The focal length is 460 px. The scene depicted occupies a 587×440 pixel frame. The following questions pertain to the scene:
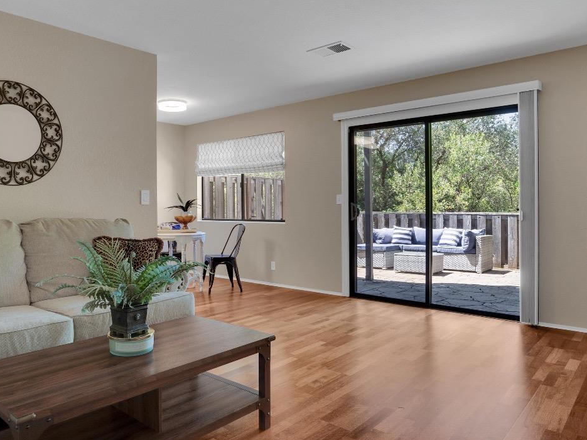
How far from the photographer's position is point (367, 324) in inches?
172

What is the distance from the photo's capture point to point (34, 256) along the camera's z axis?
2.92m

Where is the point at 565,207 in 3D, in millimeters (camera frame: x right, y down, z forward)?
(2331, -104, 4305)

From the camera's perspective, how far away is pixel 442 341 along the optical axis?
12.7ft

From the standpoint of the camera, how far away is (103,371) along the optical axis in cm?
173

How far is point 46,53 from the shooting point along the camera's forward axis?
131 inches

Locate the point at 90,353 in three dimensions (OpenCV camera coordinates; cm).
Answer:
(-89, 58, 193)

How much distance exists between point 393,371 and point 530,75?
3.01m

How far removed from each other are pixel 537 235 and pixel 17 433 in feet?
14.2

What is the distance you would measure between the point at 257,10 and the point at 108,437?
9.19 ft

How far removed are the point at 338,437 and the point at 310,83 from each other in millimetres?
3913

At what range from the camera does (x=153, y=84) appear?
4055mm

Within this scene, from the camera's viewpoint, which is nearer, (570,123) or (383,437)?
(383,437)

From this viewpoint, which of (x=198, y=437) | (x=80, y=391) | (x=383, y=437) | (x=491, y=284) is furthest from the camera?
(x=491, y=284)

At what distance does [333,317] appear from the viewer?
4.58m

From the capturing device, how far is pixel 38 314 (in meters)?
2.42

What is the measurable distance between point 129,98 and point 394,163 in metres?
2.93

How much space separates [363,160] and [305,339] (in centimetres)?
256

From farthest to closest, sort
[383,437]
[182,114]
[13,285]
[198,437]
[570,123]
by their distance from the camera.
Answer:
[182,114], [570,123], [13,285], [383,437], [198,437]

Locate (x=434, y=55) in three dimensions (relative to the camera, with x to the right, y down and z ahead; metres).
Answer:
(1.25, -1.47, 4.36)

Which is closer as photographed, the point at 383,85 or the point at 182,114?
the point at 383,85

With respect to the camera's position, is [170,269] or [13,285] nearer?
[170,269]

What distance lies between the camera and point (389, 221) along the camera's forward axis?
213 inches
